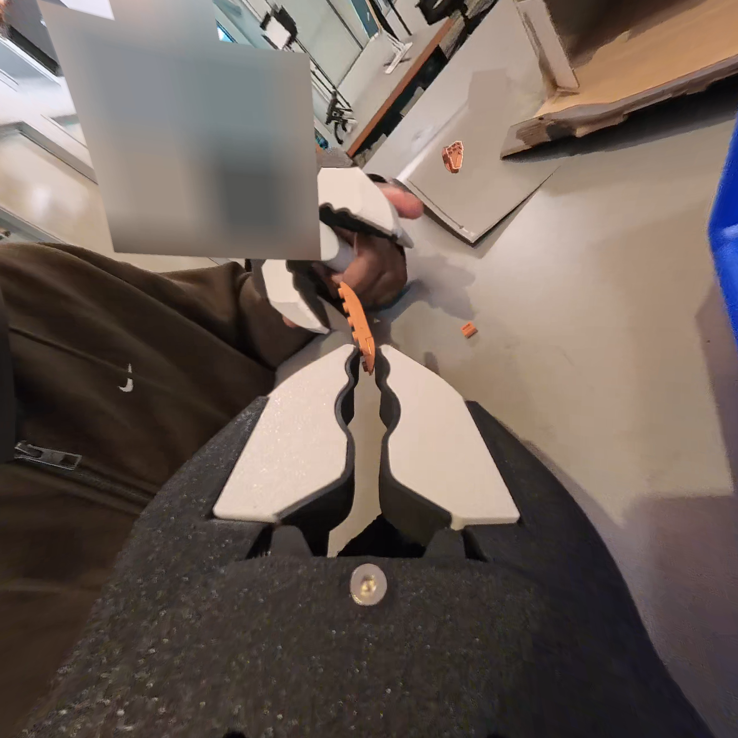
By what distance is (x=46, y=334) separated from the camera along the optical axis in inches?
9.71

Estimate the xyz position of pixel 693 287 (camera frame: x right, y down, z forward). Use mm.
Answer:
(128, -32, 122)

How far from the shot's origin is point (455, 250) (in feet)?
0.838

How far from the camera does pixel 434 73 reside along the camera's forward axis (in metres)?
1.478

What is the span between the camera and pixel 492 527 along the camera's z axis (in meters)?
0.063

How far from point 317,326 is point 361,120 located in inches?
77.01

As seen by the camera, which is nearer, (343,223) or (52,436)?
(343,223)

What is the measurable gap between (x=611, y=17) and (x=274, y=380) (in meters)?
0.469

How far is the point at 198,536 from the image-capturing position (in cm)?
6.0

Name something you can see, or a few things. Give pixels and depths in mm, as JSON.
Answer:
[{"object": "brown jacket", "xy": [126, 383], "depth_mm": 269}]

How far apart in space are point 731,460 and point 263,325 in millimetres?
392

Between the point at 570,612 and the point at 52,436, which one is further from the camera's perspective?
the point at 52,436

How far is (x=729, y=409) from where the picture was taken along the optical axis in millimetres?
99

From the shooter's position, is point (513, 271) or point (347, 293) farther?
point (513, 271)

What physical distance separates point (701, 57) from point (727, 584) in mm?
248

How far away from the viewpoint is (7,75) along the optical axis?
7.909 ft

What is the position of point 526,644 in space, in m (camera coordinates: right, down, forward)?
(0.022, 0.039, 0.044)

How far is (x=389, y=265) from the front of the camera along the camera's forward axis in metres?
0.252
